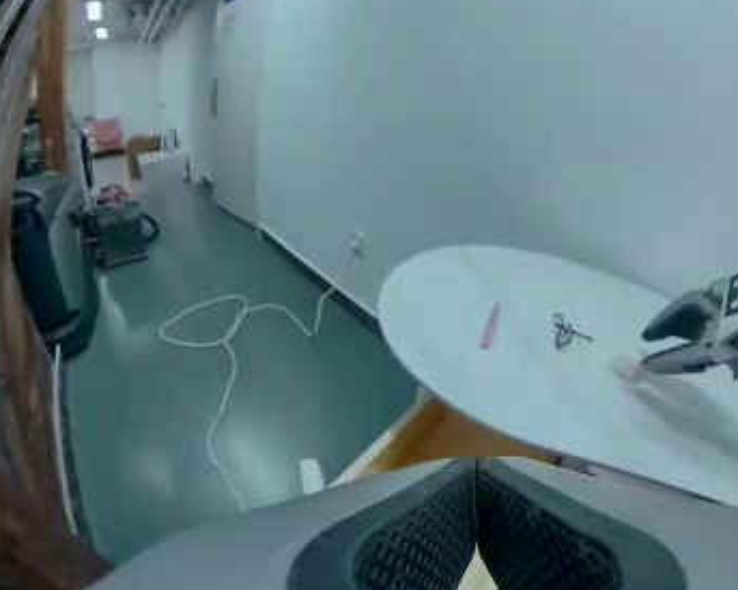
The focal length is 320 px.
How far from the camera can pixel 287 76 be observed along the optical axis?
1701 mm

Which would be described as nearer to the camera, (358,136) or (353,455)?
(353,455)

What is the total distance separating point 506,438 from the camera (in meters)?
0.294

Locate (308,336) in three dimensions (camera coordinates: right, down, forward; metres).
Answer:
(-0.287, 0.196, 1.577)

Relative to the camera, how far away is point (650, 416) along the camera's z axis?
288 mm

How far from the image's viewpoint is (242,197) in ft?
8.558

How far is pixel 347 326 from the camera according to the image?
166.0cm

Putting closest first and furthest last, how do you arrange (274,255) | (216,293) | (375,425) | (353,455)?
(353,455) < (375,425) < (216,293) < (274,255)

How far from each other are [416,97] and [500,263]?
756mm

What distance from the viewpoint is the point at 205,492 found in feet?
3.052

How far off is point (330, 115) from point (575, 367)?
151.3cm

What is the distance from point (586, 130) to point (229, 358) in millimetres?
1550

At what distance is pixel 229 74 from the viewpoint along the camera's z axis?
233.5 cm

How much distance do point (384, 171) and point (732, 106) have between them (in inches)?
45.08

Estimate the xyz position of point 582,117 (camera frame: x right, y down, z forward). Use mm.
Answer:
(501, -458, 633)

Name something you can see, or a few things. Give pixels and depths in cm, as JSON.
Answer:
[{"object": "drawer", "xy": [416, 436], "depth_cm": 51.2}]

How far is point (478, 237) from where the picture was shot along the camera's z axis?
0.998 m

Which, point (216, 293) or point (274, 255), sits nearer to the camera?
point (216, 293)
